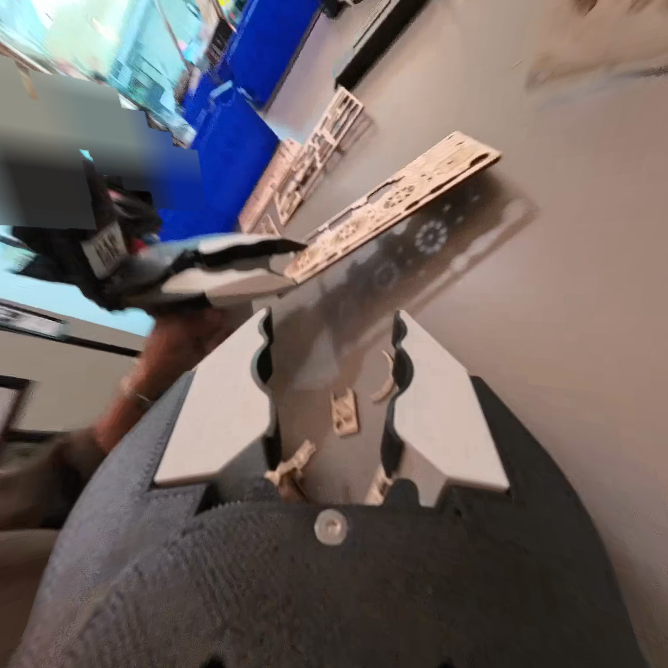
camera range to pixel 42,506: 324 mm
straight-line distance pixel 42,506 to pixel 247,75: 840 mm
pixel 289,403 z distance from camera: 260 mm
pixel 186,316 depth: 245 mm
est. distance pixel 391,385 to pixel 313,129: 420 mm
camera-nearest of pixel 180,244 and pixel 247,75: Pixel 180,244
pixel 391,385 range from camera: 186 mm
